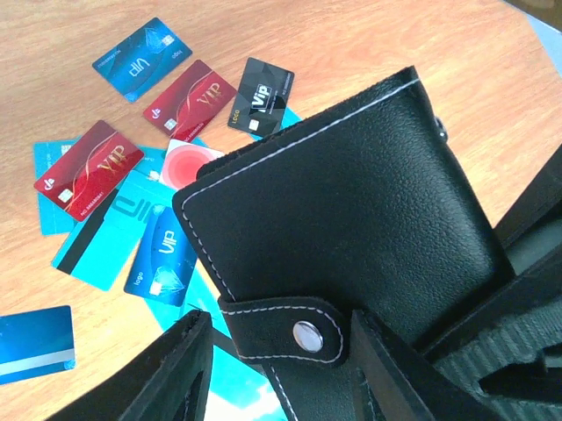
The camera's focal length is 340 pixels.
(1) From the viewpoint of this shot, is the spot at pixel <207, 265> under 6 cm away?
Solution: Nope
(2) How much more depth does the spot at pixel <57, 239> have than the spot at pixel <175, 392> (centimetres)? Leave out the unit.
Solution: 23.2
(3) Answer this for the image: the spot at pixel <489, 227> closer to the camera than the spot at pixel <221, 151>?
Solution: Yep
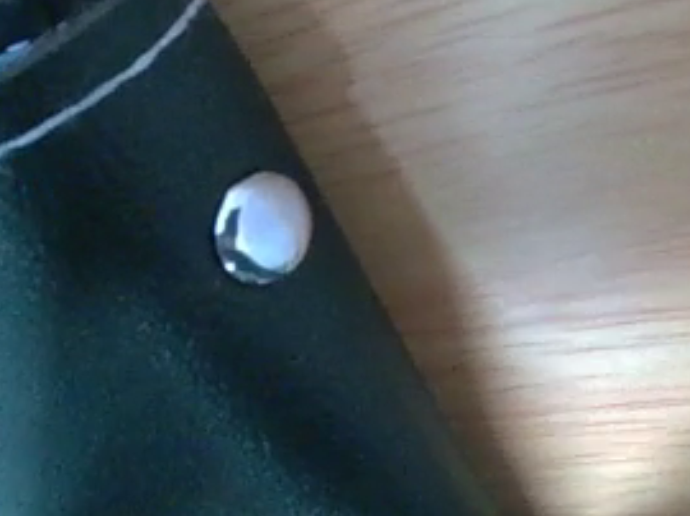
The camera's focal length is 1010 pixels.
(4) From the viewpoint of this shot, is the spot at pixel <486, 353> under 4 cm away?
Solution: Nope
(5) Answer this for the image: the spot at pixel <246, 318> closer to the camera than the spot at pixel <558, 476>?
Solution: Yep
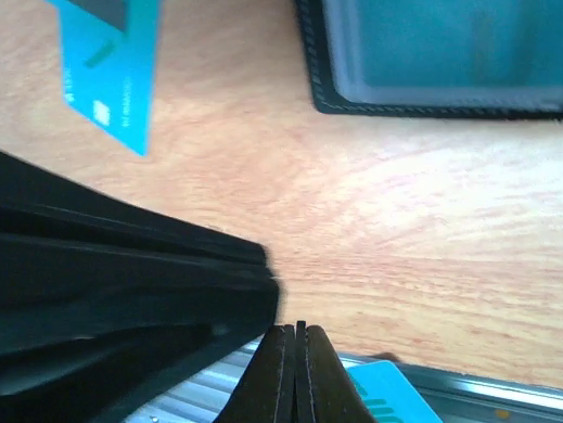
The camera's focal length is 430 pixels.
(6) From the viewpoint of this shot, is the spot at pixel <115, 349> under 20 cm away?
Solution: Yep
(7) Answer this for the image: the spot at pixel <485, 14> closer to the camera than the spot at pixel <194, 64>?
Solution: Yep
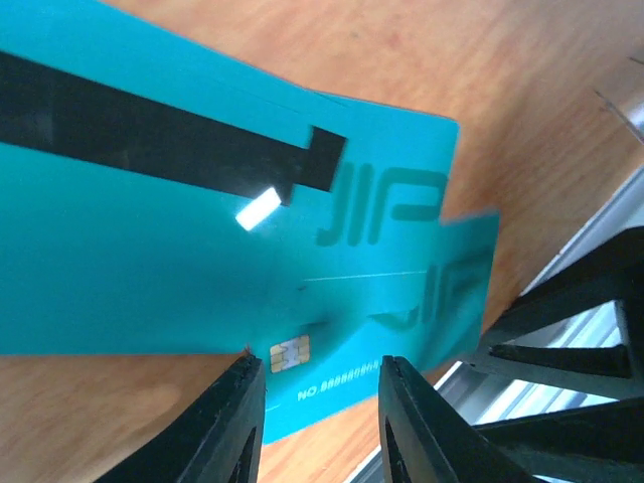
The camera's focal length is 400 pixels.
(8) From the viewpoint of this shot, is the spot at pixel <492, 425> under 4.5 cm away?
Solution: Nope
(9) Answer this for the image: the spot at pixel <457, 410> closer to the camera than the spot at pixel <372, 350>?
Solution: Nope
